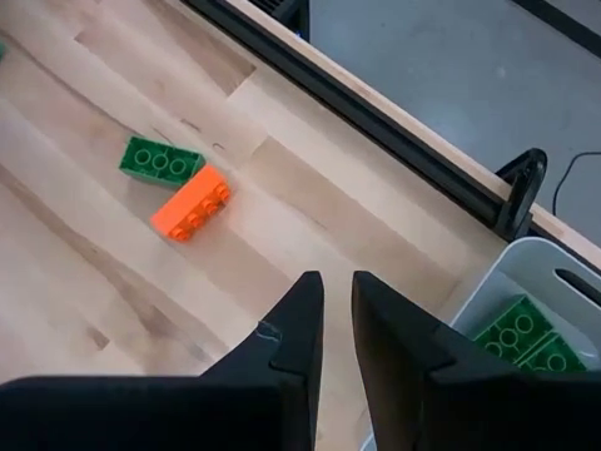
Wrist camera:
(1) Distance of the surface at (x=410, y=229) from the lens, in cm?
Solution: 34.5 cm from the camera.
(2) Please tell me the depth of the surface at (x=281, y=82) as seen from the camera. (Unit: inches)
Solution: Roughly 14.9 in.
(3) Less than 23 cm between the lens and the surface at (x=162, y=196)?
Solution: no
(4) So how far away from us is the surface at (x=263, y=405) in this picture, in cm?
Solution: I'd say 3.4 cm.
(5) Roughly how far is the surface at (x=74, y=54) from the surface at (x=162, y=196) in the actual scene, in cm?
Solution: They're about 17.4 cm apart.
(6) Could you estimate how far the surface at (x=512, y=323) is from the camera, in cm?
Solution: Approximately 30.6 cm.
